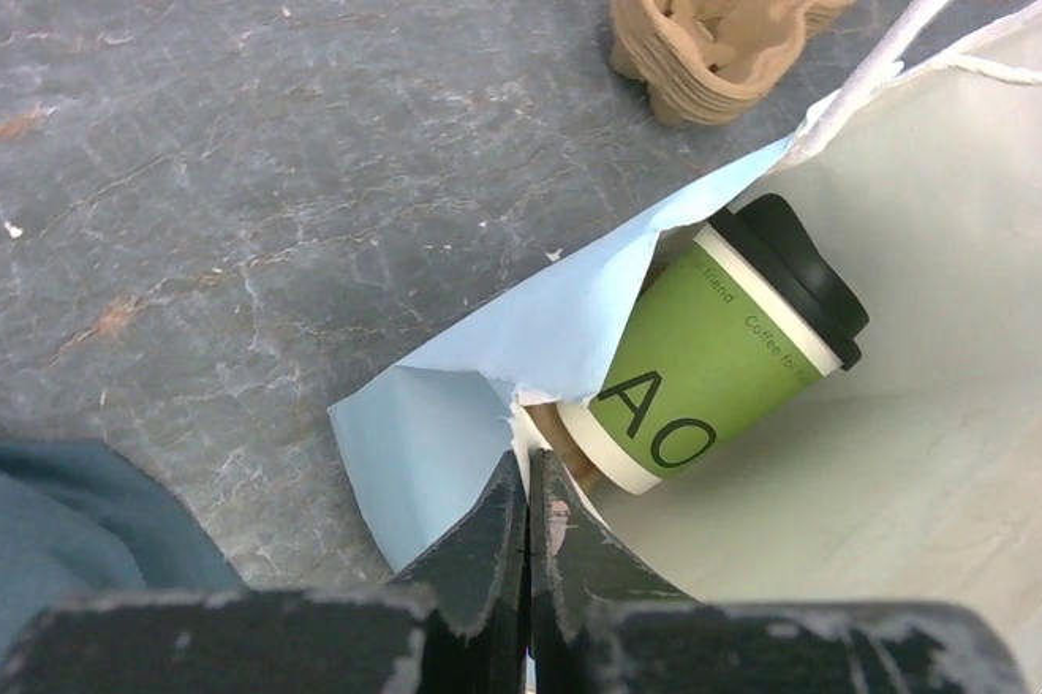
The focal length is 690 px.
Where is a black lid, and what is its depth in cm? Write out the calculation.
Pixel: (762, 233)
Endpoints: (744, 208), (859, 332)
Apparent size = sqrt((859 - 744)^2 + (332 - 208)^2) = 169 px
True size ≈ 7.0 cm
Distance = focal length * true size / apparent size = 690 * 7.0 / 169 = 28.6 cm
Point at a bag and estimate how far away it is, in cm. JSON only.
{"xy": [987, 177], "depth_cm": 24.1}
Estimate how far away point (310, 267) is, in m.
0.355
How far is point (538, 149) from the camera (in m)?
0.416
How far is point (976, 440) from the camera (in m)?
0.247
